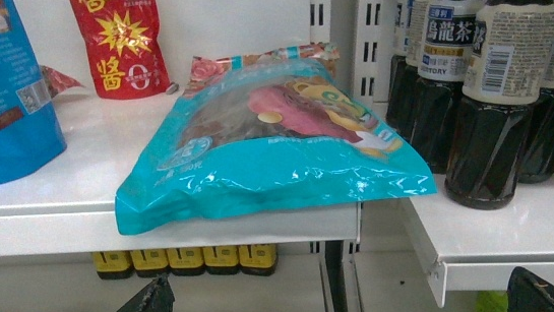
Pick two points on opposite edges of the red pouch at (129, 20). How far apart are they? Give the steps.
True span ≈ 9.4 cm
Edges: (82, 35), (157, 12)
Span in pixels = sqrt((157 - 82)^2 + (35 - 12)^2) = 78 px
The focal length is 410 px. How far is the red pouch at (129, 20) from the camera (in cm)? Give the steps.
Depth = focal length * true span / span in pixels = 410 * 9.4 / 78 = 49.4 cm
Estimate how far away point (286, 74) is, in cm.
40.7
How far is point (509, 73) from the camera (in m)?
0.318
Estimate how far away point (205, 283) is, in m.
0.680
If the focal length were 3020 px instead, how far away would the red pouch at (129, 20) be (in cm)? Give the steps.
Depth = focal length * true span / span in pixels = 3020 * 9.4 / 78 = 363.9 cm
